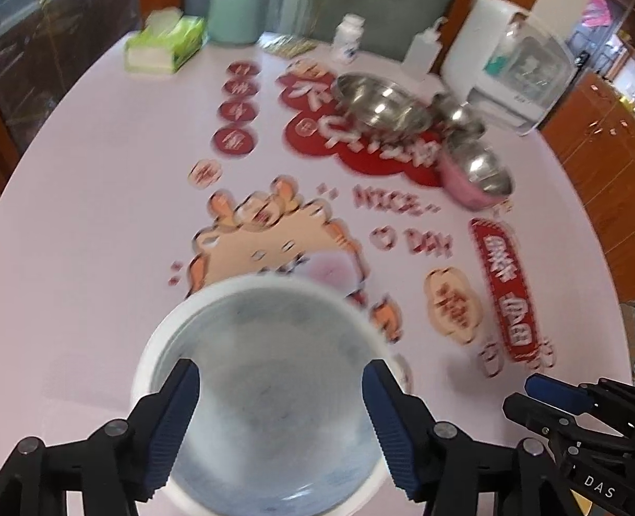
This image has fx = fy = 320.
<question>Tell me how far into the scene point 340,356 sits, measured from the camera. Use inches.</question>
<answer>Somewhere near 10.2 inches.</answer>
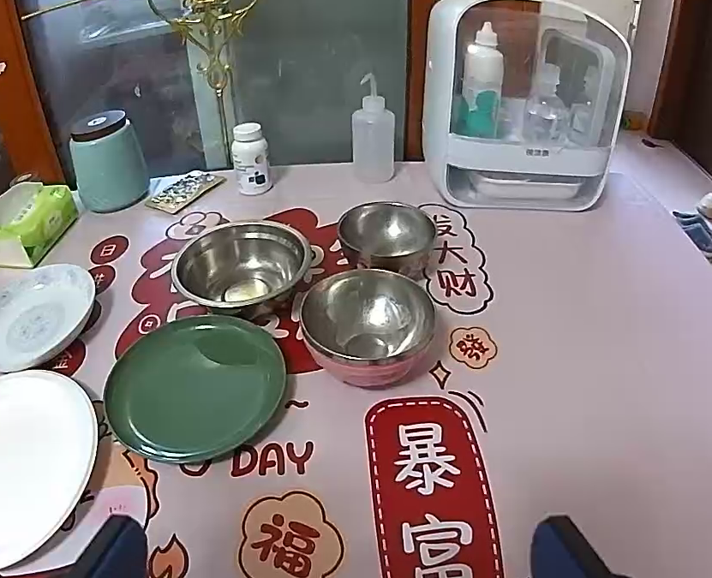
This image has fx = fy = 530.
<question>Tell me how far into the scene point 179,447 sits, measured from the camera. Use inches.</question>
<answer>Somewhere near 16.5 inches.</answer>
